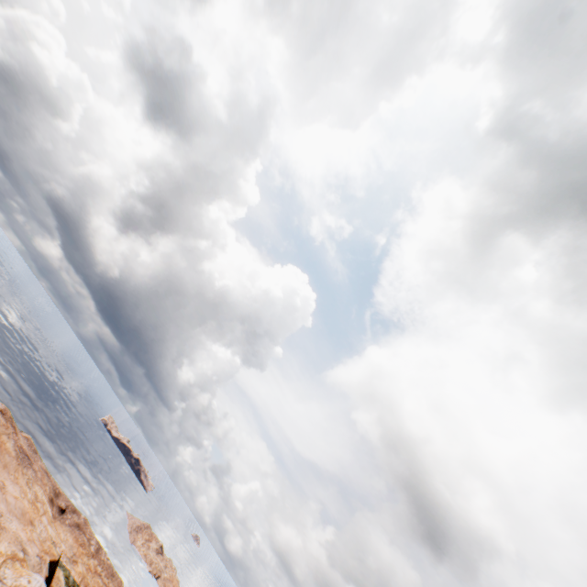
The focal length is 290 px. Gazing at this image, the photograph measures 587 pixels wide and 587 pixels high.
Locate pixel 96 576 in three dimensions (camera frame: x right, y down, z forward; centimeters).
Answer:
(-2522, 3627, 3762)

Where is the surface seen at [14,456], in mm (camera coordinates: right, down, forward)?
(-26391, 15384, 27734)

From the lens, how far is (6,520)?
2253 centimetres

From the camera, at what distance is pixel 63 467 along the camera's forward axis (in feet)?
235

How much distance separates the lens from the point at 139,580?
7412 cm

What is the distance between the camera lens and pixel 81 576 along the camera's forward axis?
34.3 meters

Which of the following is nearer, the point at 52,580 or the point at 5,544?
the point at 5,544

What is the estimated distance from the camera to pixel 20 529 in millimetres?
23625

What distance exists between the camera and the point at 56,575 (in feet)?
94.2

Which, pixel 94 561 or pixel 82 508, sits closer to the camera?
pixel 94 561

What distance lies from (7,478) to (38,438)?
5675cm

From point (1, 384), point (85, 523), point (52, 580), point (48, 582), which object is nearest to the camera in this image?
point (48, 582)

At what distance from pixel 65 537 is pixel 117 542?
55.8m

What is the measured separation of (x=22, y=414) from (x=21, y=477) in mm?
55363

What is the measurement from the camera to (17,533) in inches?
906

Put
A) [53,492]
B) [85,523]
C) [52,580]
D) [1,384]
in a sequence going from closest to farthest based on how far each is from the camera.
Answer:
1. [52,580]
2. [53,492]
3. [85,523]
4. [1,384]

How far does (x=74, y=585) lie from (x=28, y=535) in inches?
574

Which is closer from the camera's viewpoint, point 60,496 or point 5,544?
point 5,544

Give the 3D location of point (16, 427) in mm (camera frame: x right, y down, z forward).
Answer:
(-28359, 13734, 30000)

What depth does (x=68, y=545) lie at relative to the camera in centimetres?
3506

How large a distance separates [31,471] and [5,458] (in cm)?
592

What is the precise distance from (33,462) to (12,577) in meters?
17.2

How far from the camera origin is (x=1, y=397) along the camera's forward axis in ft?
206
